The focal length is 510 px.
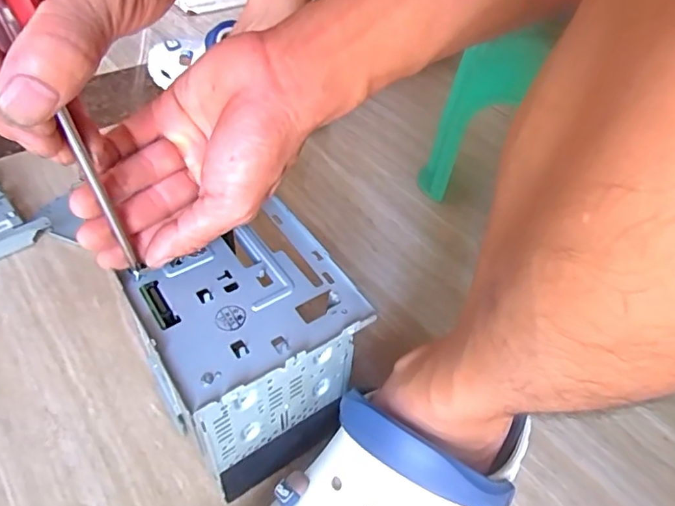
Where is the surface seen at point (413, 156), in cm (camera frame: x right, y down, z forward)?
(10.3, -13.0, 68.1)

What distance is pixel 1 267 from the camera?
52.3 cm

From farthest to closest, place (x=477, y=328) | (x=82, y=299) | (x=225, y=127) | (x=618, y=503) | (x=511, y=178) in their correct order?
(x=82, y=299) → (x=618, y=503) → (x=225, y=127) → (x=477, y=328) → (x=511, y=178)

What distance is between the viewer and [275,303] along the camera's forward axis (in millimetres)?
297

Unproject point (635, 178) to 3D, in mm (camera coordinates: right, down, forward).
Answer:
(52, -13, 86)

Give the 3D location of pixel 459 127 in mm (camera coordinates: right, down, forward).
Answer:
(132, -135, 540)

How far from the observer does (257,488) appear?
1.228ft

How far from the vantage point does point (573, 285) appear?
4.49 inches

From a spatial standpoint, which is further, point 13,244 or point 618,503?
point 13,244

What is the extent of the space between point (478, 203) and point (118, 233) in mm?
435

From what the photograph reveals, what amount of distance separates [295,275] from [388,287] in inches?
8.84

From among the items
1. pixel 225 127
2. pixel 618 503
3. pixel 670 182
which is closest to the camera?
pixel 670 182

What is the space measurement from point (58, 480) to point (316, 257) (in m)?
0.25

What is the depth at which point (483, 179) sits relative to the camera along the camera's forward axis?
61.9cm

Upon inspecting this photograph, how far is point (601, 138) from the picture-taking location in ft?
0.31

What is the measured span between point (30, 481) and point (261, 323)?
232mm

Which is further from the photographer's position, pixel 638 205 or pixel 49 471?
pixel 49 471

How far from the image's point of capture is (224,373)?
0.27 m

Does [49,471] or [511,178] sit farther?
[49,471]

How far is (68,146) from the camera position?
23.7 cm

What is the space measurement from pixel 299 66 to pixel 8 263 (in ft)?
1.38

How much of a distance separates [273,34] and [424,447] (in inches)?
9.66

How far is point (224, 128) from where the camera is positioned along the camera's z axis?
26.2cm
